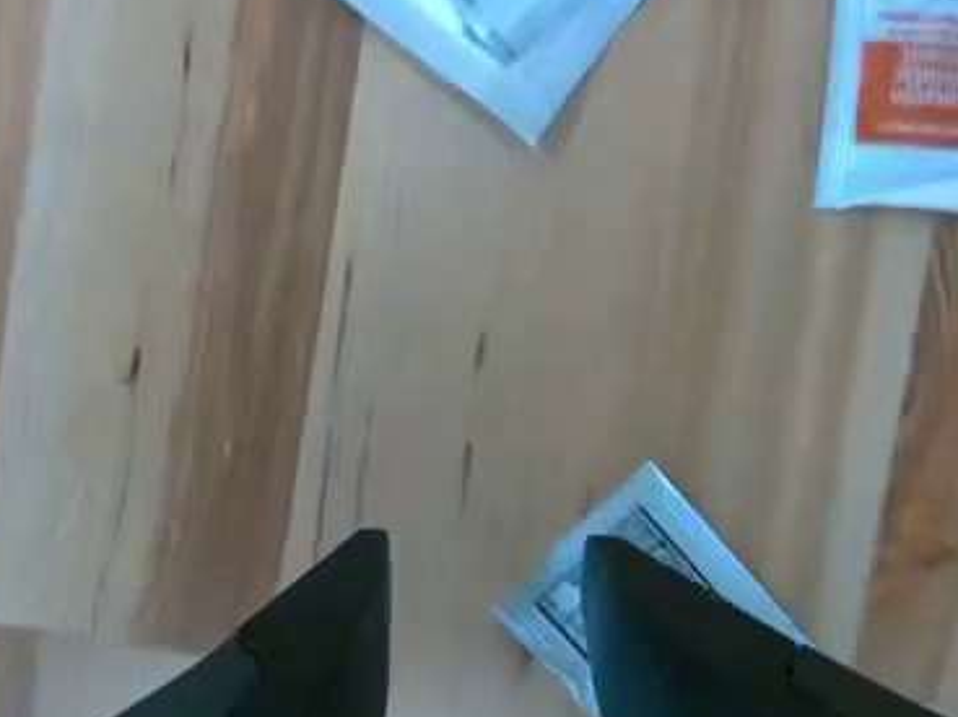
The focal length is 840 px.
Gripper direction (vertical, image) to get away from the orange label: down.
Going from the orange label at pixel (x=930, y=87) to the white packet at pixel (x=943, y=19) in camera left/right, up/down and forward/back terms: 0.2 cm right, 1.0 cm up and 0.0 cm forward.
